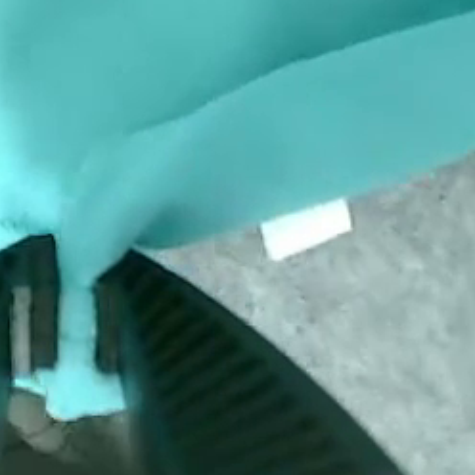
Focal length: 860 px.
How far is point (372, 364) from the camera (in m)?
0.192
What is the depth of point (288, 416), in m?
0.091
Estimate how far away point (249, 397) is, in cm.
9.5
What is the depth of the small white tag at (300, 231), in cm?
17.2
